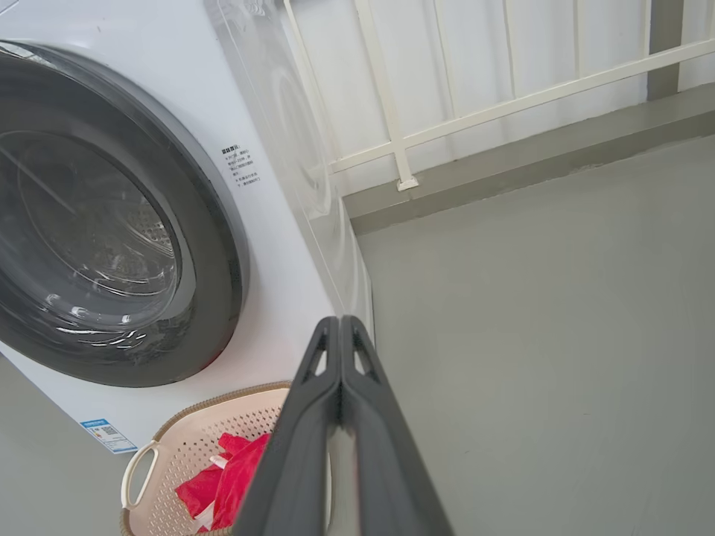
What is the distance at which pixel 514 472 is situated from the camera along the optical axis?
48.1 centimetres

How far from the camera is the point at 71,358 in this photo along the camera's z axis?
52.1 cm

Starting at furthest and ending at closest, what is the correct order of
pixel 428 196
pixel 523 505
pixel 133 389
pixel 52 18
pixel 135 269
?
pixel 428 196 → pixel 133 389 → pixel 135 269 → pixel 523 505 → pixel 52 18

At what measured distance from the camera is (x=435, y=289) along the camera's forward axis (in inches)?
33.97

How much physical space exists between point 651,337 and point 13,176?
936mm

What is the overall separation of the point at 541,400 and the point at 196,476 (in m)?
0.534

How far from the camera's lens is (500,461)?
49.9cm

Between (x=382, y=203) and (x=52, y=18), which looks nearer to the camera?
(x=52, y=18)

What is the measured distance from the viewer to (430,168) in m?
1.320

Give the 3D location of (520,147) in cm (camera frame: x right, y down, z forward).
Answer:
(52.9, -39.5, 123.1)

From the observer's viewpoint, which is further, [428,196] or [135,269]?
[428,196]

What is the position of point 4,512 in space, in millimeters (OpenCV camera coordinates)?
(-770, 539, 701)

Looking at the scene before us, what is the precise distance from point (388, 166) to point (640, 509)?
1.086 meters

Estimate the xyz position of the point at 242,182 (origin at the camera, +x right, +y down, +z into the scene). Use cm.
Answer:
(-13.4, -9.9, 41.4)

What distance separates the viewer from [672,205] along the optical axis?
0.825m

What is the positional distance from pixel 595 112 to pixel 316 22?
3.105 feet

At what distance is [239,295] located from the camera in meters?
0.447

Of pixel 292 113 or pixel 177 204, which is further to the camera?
pixel 292 113

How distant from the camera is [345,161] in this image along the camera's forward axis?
1185mm

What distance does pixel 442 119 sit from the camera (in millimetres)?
1220

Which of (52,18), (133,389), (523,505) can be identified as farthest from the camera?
(133,389)

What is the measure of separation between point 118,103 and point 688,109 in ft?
4.723

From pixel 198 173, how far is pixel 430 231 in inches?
32.15
